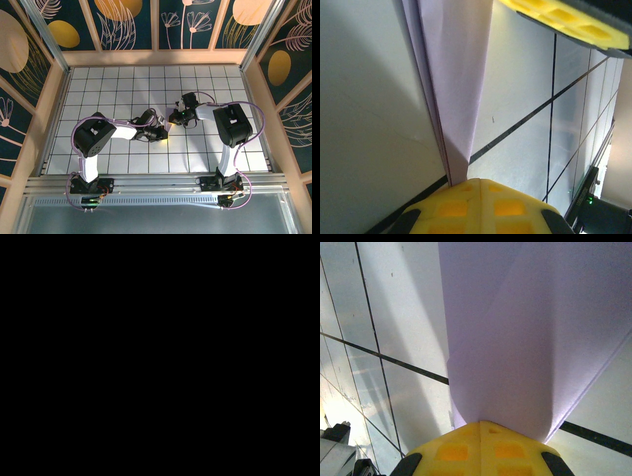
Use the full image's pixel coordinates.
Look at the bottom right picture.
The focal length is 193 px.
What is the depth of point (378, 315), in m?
0.14
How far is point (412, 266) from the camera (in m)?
0.10
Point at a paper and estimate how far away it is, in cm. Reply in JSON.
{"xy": [525, 339], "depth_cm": 6.5}
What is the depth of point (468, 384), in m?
0.09
